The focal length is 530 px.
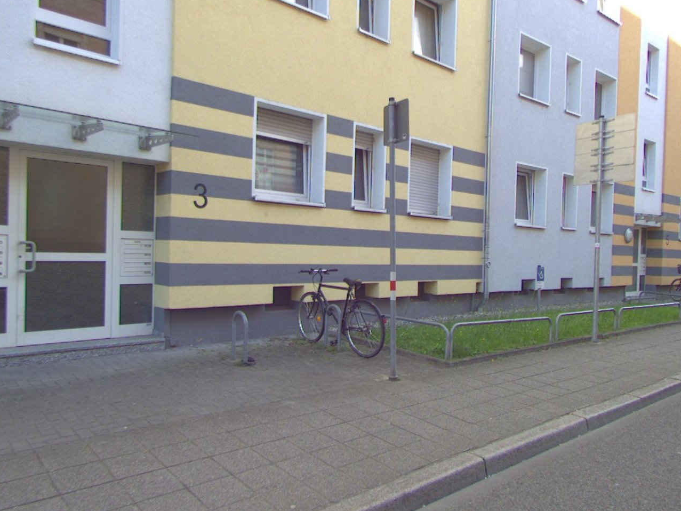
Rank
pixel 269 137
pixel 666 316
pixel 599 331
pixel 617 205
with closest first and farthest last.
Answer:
pixel 269 137, pixel 599 331, pixel 666 316, pixel 617 205

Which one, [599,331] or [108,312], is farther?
[599,331]

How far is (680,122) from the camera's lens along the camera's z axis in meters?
17.0

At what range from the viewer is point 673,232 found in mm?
16891

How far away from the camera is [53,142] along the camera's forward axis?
567cm

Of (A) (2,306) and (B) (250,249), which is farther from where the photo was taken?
(B) (250,249)

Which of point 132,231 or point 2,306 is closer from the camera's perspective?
point 2,306

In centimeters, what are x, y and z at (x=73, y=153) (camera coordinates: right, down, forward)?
(-312, -114, 614)

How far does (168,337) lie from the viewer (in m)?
6.64

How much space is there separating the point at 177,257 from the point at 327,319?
209cm

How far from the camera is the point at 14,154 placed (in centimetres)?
575

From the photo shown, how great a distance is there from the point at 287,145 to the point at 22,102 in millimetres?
4081

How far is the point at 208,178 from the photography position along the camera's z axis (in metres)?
6.81

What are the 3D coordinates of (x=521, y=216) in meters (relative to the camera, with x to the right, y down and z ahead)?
(4.25, -0.88, 12.43)

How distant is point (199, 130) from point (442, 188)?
5.30 metres

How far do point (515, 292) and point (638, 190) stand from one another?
6421mm

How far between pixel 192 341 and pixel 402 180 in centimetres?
452

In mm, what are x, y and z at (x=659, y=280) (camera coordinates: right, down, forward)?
(10066, 753, 16763)

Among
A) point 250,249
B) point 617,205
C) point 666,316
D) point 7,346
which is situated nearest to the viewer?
point 7,346

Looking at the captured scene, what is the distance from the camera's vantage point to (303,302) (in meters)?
7.49

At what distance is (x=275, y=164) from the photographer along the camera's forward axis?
800cm

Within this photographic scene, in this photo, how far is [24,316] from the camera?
5.87m

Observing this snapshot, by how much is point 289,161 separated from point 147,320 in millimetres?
3132
